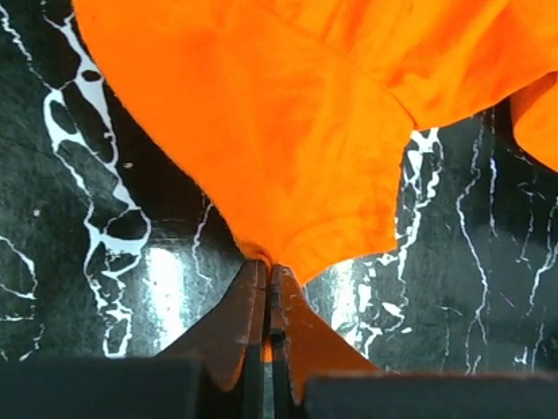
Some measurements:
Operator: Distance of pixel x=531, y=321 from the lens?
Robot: ~32 cm
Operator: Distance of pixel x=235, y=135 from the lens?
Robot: ~20 cm
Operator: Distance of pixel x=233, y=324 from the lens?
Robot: ~10 cm
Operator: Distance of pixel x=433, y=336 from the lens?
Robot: ~29 cm
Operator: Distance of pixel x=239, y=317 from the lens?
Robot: ~10 cm
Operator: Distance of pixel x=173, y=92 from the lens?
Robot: ~19 cm
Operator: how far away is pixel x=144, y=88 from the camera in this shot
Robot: ~19 cm
